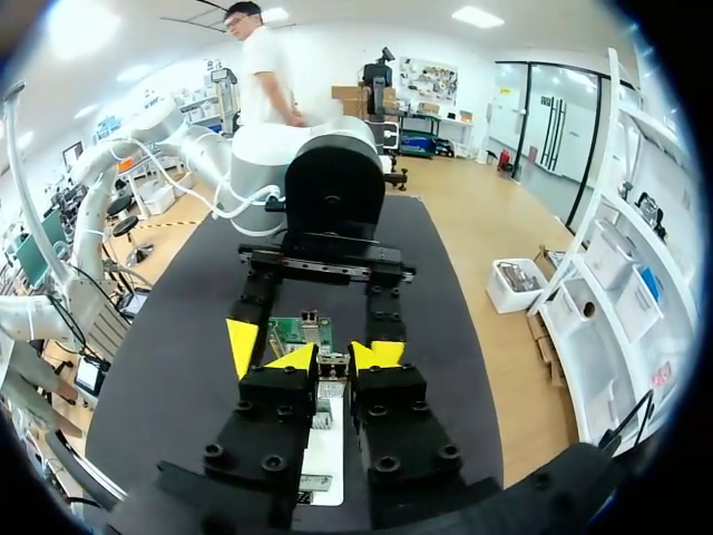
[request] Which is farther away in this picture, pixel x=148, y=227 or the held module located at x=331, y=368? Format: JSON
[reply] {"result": "pixel x=148, y=227"}
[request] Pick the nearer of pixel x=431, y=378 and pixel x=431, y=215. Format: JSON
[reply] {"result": "pixel x=431, y=378"}
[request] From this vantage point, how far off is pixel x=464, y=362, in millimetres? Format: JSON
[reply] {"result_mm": 302}
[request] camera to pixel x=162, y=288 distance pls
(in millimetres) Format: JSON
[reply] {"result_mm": 433}
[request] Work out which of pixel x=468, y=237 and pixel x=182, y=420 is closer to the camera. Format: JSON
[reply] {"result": "pixel x=182, y=420"}
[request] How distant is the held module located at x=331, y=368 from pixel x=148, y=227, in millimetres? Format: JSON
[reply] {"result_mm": 3143}
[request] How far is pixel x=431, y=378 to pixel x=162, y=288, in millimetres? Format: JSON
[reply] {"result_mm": 580}
